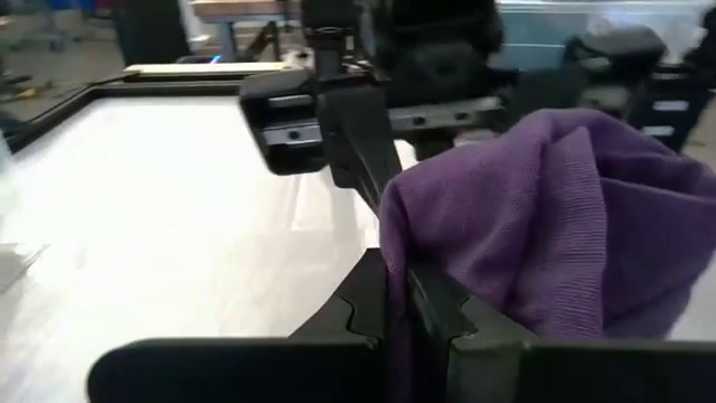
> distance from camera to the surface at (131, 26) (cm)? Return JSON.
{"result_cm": 284.1}
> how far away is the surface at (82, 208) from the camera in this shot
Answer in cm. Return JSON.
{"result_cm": 33.9}
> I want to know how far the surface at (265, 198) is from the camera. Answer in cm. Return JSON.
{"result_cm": 35.2}
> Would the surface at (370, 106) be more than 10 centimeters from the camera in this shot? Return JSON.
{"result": true}
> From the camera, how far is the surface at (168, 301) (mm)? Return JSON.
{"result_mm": 254}
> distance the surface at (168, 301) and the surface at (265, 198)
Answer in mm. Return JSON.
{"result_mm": 131}
